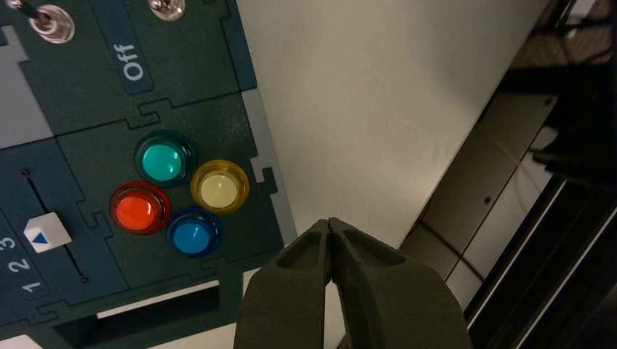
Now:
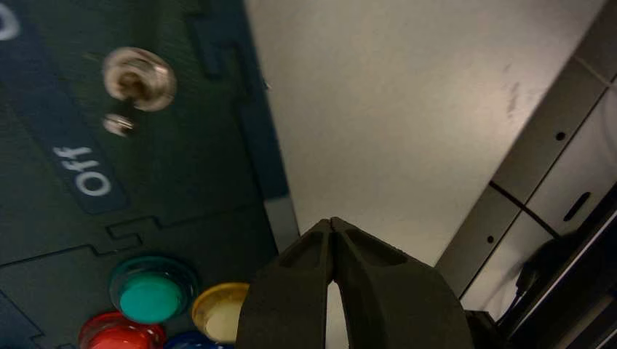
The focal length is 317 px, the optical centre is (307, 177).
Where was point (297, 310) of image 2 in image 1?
on the gripper
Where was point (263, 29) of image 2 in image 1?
[267, 73]
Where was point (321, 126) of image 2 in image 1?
[296, 145]
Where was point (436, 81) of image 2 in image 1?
[380, 127]
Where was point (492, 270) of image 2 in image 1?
hidden
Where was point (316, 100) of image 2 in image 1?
[296, 127]
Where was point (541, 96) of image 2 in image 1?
[455, 151]
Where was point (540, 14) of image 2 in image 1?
[450, 96]
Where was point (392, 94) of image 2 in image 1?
[349, 132]
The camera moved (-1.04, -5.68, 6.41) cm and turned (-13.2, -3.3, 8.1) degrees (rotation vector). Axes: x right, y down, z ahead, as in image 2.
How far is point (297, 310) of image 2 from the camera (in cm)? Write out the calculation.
Same point in image 1: it moves with the camera, so can't triangulate
Depth by eye ~ 7.0 cm
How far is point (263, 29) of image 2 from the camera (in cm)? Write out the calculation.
Same point in image 1: (267, 73)
Lens distortion: small
Without the rotation = (267, 73) rotated by (13.2, 3.3, -8.1) degrees = (261, -8)
Parallax in y = -8 - 29 = -37 px
Pixels from centre = -8 - 177 = -185 px
Depth = (focal length * move down - pixels from centre * move ahead) / parallax = (317 * (-5.68) - (-185) * 6.41) / (-37) = (-1800.56 - (-1185.85)) / (-37) = -614.71 / (-37) = 16.6 cm
